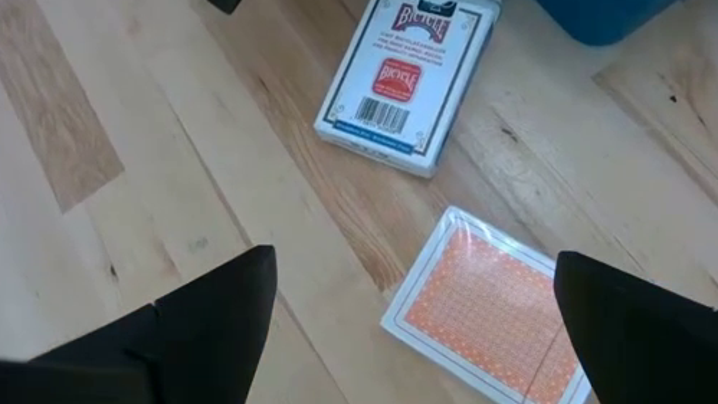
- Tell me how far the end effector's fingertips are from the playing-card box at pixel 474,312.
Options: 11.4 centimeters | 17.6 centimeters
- 11.4 centimeters
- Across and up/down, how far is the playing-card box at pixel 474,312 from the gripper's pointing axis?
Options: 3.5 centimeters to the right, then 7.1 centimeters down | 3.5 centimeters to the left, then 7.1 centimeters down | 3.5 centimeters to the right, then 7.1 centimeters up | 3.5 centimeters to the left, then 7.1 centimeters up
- 3.5 centimeters to the right, then 7.1 centimeters down
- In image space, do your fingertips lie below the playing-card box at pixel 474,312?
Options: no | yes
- no
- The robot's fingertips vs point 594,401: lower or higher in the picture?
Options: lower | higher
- higher
